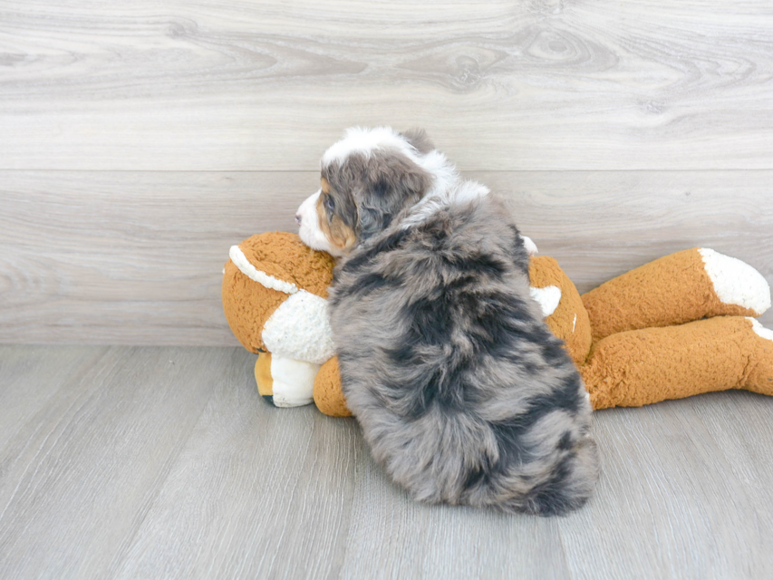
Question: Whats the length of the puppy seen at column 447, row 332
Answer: 28.3 centimetres

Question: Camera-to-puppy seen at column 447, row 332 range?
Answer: 46.7 centimetres

